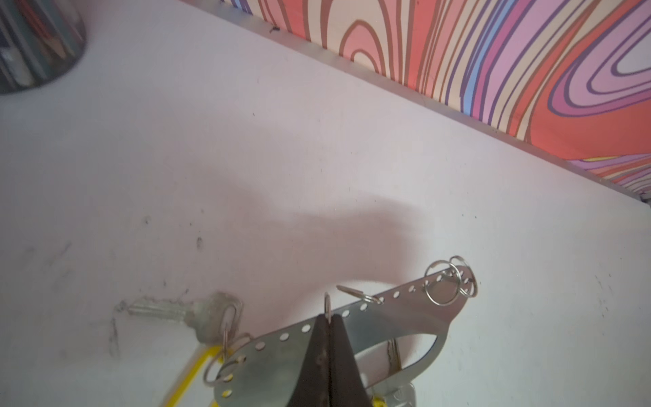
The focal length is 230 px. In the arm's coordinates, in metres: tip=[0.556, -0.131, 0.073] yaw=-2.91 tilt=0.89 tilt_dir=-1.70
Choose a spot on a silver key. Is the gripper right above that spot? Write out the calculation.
Silver key: pixel (213, 314)
Spot straight below the gripper: (288, 317)
Gap right in the image: about -0.042 m
Gap up in the image: about 0.004 m
Image right, in the arm's axes = (cos(yaw), sin(yaw)) = (cos(-2.91), sin(-2.91)) = (-0.973, -0.230)
Image up, in the arm's axes = (-sin(yaw), cos(yaw)) = (0.230, -0.973)
Move = gap right * image right + gap up * image up = -0.042 * (-0.973, -0.230) + 0.004 * (0.230, -0.973) = (0.042, 0.006) m
New position = tip + move = (0.556, -0.131) + (0.042, 0.006) = (0.598, -0.125) m
Length of the move = sqrt(0.042^2 + 0.006^2) = 0.042 m
Lined up (within 0.02 m)? 0.042 >= 0.02, so no
